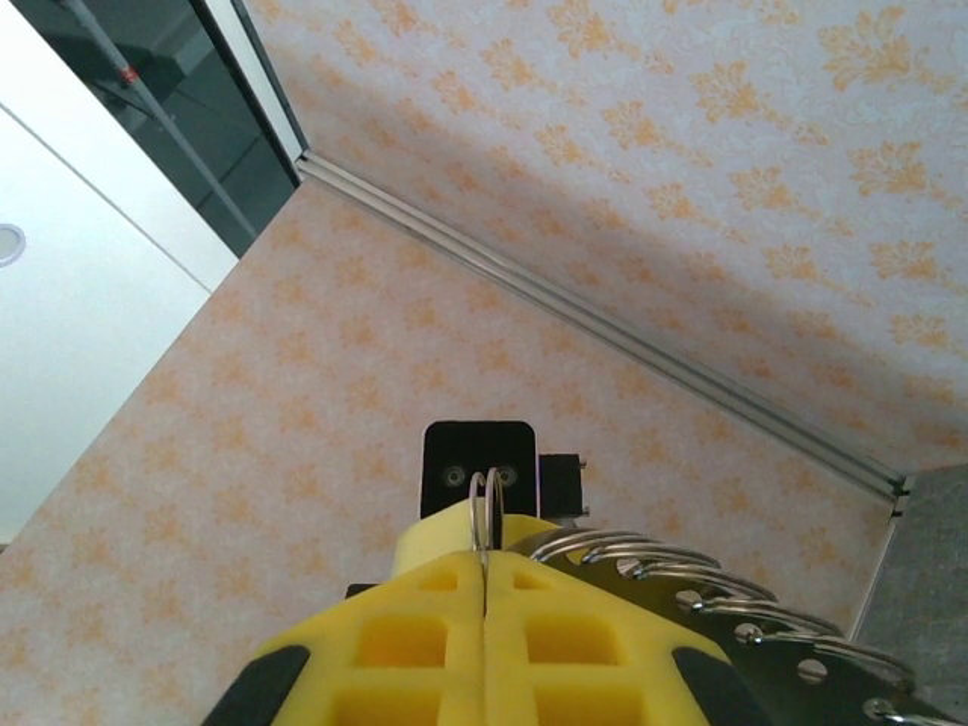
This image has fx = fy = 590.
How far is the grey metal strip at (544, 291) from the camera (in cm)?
82.4
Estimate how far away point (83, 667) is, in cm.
71.8
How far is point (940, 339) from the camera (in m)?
0.52
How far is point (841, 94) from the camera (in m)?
0.38
